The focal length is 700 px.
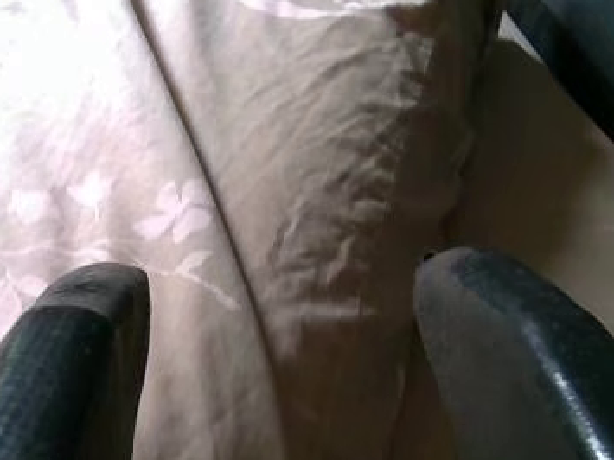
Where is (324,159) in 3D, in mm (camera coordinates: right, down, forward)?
(8, -34, 348)

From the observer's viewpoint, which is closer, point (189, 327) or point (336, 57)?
point (189, 327)

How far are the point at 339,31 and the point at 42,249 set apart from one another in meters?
0.217

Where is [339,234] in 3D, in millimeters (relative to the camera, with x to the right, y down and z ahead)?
(15, 3, 325)

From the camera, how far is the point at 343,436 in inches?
11.36

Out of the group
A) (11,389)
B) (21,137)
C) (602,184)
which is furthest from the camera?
(602,184)

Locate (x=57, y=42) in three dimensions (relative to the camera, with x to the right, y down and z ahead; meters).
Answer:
(-0.156, -0.117, 0.436)

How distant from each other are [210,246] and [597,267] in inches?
12.02

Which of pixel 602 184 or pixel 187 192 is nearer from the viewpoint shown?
pixel 187 192

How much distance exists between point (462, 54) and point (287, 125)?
0.168 m

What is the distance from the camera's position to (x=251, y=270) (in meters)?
0.293

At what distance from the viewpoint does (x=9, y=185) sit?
339mm

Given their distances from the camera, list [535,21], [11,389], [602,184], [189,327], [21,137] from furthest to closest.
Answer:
1. [535,21]
2. [602,184]
3. [21,137]
4. [189,327]
5. [11,389]

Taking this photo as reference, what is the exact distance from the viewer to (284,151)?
348 millimetres

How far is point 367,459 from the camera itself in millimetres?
319

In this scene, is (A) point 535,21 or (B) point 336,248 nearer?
(B) point 336,248

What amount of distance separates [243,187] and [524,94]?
1.190 feet

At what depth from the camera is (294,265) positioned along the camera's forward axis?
304 mm

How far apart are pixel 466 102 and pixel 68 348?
0.443 meters

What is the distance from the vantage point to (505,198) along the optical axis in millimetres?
513

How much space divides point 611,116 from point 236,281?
42.1cm

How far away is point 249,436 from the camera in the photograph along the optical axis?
0.807 ft

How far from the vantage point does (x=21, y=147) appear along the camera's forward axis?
361 millimetres
